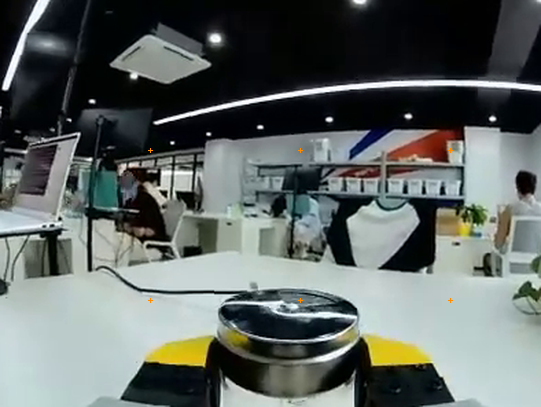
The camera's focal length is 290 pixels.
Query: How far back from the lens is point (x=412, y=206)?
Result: About 38.6 inches
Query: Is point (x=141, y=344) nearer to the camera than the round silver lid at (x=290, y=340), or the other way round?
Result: The round silver lid at (x=290, y=340)
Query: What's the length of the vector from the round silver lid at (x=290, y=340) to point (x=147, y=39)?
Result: About 122.6 inches
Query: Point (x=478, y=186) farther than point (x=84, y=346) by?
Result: About 138.1 inches
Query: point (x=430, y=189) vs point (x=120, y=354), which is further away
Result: Point (x=430, y=189)
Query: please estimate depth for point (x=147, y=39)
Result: About 93.8 inches
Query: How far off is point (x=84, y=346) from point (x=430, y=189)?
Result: About 187.7 inches
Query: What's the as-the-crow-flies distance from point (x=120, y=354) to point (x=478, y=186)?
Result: About 196.8 inches
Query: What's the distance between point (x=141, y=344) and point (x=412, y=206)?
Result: About 38.1 inches
